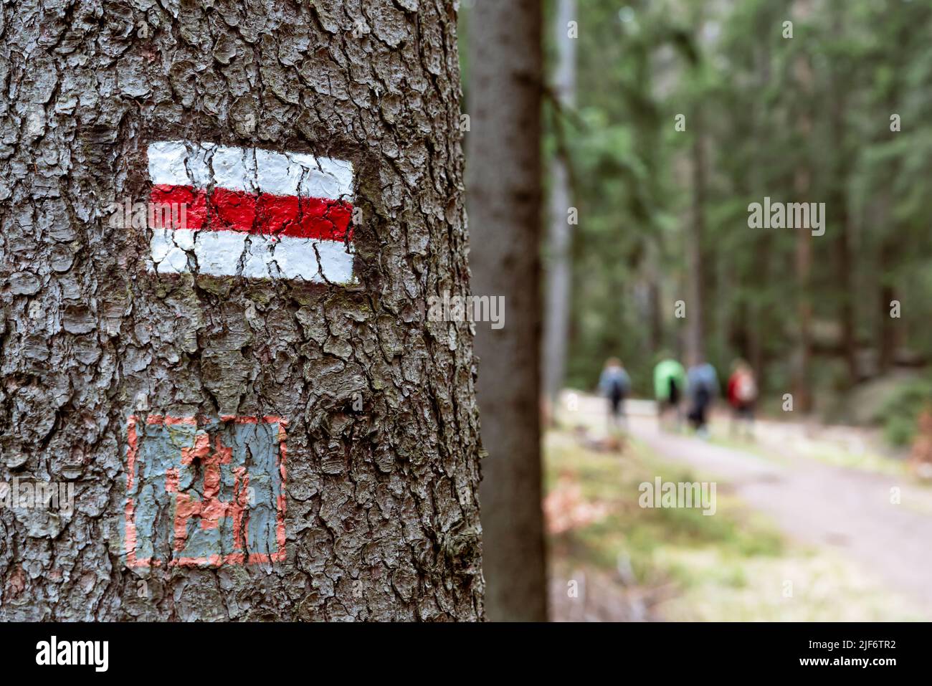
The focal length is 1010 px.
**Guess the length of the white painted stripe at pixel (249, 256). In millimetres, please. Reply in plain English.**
About 149 millimeters.

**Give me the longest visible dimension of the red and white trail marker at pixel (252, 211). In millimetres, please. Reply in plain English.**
About 150 millimeters, I think.

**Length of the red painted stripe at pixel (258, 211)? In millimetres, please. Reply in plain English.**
Looks like 146 millimeters.

